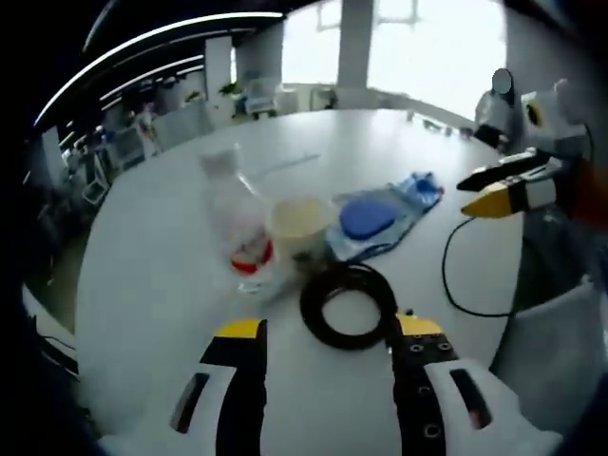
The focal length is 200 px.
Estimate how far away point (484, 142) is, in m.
1.23
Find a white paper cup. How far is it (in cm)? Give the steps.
Position in the image: (298, 220)
Endpoints: (288, 262), (308, 197)
Span in the image = √((308 − 288)² + (262 − 197)²) = 68 px
True span ≈ 8.1 cm
Distance = focal length × true span ÷ span in the image = 200 × 8.1 ÷ 68 = 23.8 cm
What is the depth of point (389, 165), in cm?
51.9
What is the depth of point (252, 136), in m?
0.68
